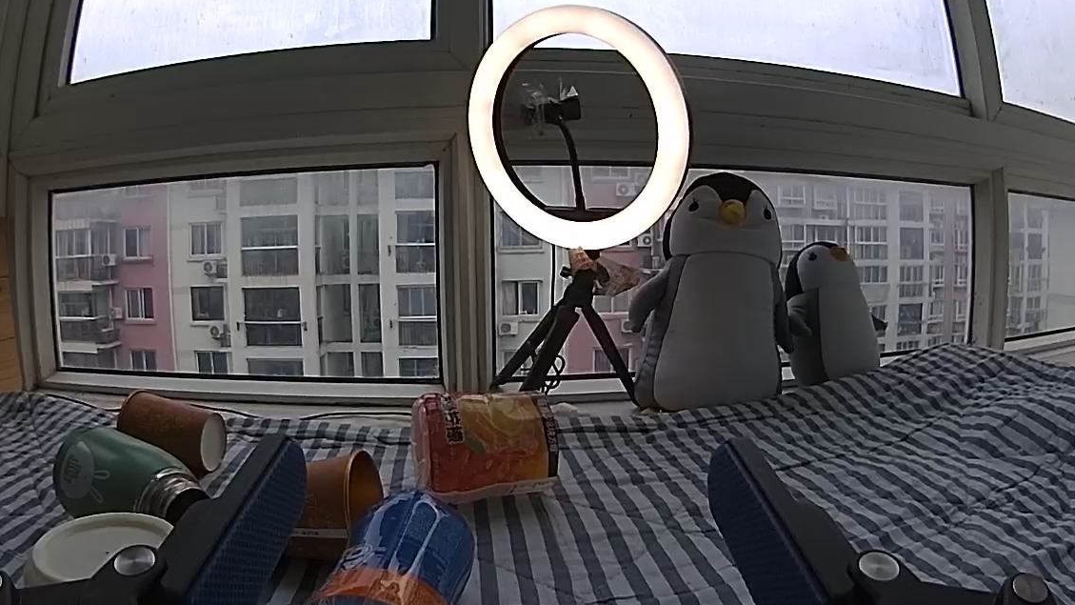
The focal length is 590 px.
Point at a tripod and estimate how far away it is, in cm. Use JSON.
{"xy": [579, 125], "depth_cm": 67.2}
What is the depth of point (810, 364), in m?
0.67
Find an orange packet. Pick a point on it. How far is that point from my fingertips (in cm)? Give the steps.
Where the fingertips would meet: pixel (508, 445), depth ~ 12.9 cm
Orange packet: pixel (488, 445), depth ~ 40.1 cm
Ahead = object depth - fingertip depth = 40.1 - 12.9 = 27.2 cm
Right of the fingertips ~ -1.1 cm
Down from the fingertips ~ 7.7 cm
Total distance = sqrt(ahead**2 + right**2 + down**2) = sqrt(27.2**2 + (-1.1)**2 + 7.7**2) = 28.3 cm
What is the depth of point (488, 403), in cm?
42.3
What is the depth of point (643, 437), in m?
0.55
